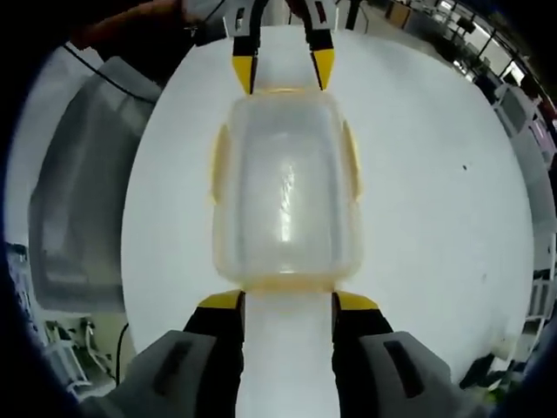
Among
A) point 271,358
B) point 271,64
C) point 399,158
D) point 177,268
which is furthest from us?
point 271,64

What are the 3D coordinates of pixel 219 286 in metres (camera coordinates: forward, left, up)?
(0.183, 0.072, -0.081)

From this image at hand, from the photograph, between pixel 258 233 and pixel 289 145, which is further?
pixel 289 145

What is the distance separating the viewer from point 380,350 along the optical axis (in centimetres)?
4.5

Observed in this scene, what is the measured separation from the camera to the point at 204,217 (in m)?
0.20

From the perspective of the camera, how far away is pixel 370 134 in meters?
0.22

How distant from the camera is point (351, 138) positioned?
0.721 ft

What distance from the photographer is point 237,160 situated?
20.7 centimetres

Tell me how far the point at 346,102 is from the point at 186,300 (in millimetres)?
349

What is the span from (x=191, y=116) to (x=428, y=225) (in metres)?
0.38

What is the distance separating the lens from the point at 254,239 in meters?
0.19

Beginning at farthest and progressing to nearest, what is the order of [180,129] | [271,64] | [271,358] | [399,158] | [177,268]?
1. [271,64]
2. [180,129]
3. [399,158]
4. [177,268]
5. [271,358]

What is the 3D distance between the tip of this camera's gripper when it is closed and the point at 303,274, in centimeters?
5.7

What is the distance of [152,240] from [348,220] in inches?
9.65

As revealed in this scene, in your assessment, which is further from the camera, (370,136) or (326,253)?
(370,136)

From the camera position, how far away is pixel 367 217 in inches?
7.71

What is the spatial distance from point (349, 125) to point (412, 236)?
0.17m

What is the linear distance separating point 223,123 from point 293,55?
0.22m

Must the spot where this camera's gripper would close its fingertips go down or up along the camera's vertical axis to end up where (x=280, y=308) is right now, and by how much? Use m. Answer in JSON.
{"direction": "down", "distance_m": 0.046}

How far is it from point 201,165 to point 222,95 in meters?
0.13

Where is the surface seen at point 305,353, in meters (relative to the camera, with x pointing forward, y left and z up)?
(0.162, -0.022, -0.160)

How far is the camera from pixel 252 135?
0.714ft

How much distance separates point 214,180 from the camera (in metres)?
0.21

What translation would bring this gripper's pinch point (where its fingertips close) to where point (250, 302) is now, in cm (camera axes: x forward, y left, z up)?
(5.0, 4.9, -4.1)

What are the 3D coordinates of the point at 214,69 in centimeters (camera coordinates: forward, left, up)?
(27.1, 14.4, 29.0)

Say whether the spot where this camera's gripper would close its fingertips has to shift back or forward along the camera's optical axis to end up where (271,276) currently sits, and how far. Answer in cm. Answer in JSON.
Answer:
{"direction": "forward", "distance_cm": 5.6}
